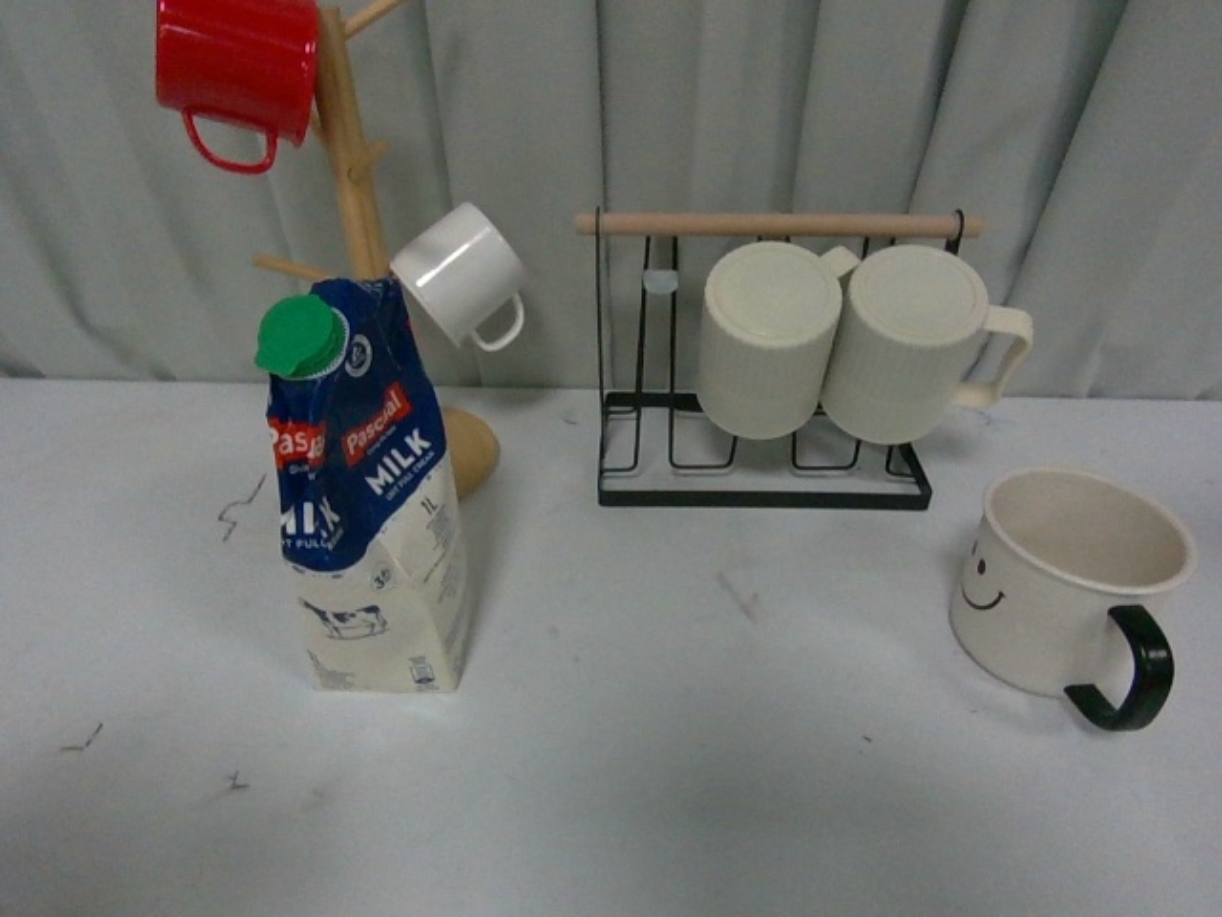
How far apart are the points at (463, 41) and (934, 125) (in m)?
0.298
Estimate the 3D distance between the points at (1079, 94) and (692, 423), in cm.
32.2
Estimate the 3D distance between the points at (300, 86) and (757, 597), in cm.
36.9
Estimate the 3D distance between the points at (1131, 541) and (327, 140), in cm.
47.4
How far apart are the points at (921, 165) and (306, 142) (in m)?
0.380
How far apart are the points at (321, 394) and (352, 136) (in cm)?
20.0
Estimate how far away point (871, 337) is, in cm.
41.3
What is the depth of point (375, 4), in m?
0.397
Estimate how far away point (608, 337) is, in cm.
55.0
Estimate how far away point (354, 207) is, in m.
0.433
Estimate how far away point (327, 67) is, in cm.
37.7
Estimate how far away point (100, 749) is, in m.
0.367
